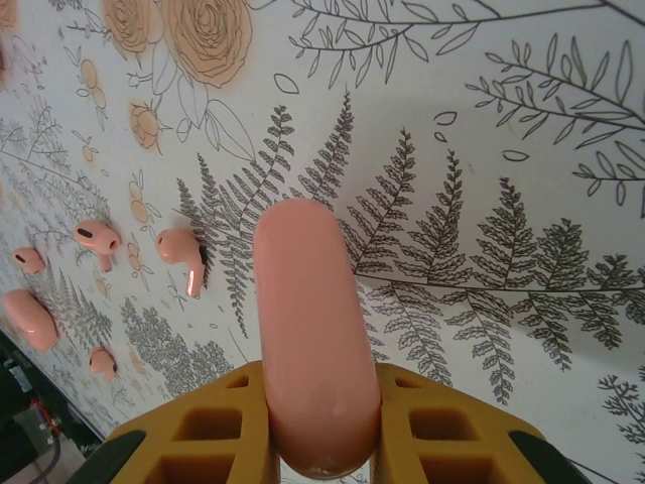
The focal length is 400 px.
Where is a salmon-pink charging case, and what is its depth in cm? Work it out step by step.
Pixel: (32, 320)
Edges: (8, 293), (53, 344)
Apparent span = √((53 - 8)² + (344 - 293)²) = 68 px
True span ≈ 6.0 cm
Depth = focal length × true span / apparent span = 400 × 6.0 / 68 = 35.3 cm
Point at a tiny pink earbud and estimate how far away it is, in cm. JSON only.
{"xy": [25, 257], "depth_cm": 29.3}
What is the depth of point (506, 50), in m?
0.077
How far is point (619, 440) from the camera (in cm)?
9.3
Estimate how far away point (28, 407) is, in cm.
47.7
